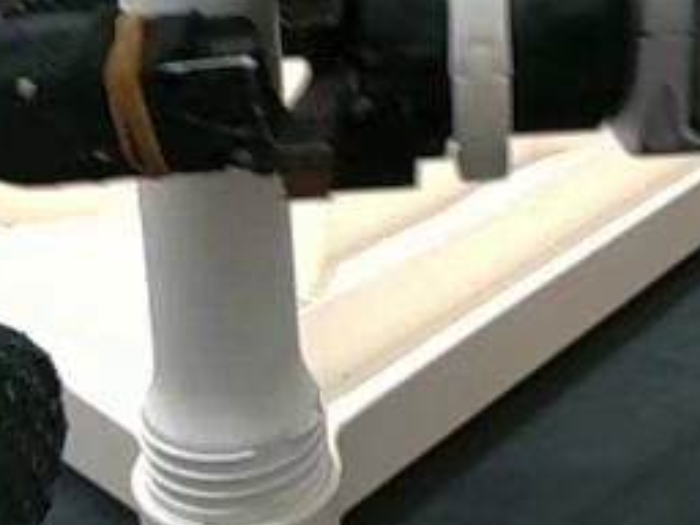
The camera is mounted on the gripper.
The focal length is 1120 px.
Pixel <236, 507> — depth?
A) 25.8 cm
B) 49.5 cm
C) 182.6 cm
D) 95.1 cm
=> A
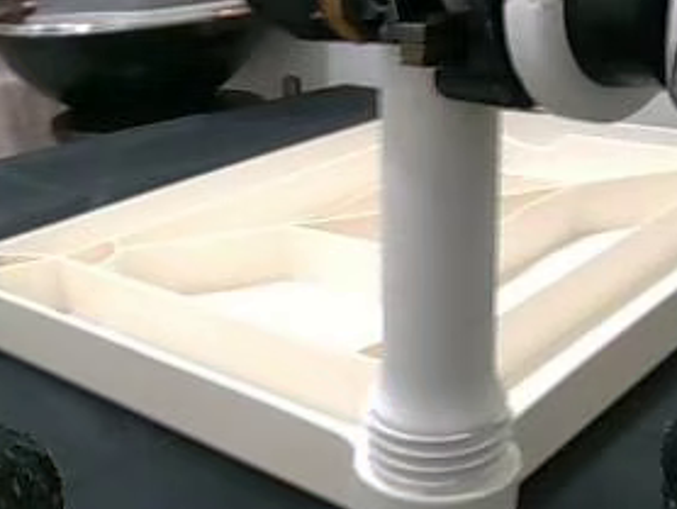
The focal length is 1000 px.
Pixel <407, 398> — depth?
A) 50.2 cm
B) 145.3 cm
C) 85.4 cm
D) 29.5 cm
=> D
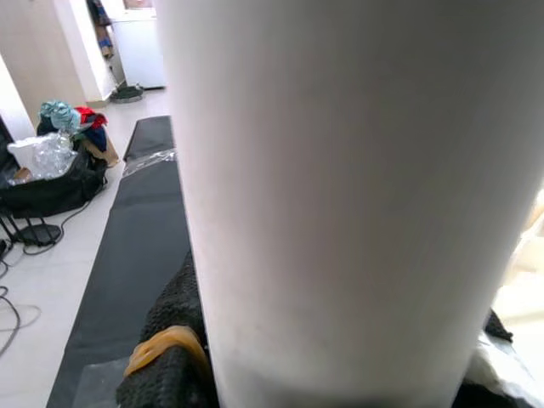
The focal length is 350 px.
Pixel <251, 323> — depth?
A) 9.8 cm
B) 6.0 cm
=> B
